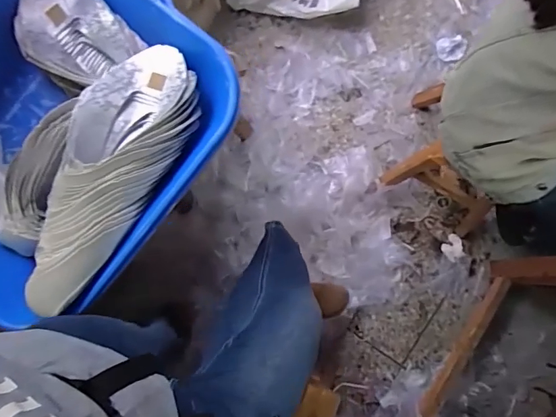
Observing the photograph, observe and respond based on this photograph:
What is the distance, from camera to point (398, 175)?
4.155ft

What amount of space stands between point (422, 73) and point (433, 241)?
21.98 inches

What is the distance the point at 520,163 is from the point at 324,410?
596 millimetres

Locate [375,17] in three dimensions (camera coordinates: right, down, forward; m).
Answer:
(0.330, -0.645, 1.541)

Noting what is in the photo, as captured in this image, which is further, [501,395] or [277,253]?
[501,395]

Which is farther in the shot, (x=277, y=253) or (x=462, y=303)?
(x=462, y=303)

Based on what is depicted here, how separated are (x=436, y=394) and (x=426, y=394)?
0.109ft

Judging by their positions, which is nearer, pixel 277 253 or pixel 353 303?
pixel 277 253

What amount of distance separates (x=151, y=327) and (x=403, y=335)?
32.31 inches

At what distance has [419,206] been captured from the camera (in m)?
1.416

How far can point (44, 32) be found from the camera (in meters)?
0.842

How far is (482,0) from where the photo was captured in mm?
1546

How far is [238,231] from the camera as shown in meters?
1.278

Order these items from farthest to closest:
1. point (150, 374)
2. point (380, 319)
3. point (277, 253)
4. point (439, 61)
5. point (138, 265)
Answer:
point (439, 61)
point (380, 319)
point (138, 265)
point (277, 253)
point (150, 374)

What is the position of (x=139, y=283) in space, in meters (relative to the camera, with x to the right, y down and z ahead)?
(-0.362, 0.197, 1.190)

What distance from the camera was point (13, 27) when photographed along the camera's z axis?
2.763 feet

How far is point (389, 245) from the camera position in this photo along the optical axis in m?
1.344

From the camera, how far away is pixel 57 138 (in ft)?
2.634

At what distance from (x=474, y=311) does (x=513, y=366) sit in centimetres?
19.0

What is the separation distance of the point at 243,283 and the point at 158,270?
1.407ft

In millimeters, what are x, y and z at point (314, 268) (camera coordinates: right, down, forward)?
(110, 178, 1357)

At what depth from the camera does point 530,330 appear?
139.6cm

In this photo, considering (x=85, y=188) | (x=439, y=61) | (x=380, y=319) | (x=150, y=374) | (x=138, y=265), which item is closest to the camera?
(x=150, y=374)
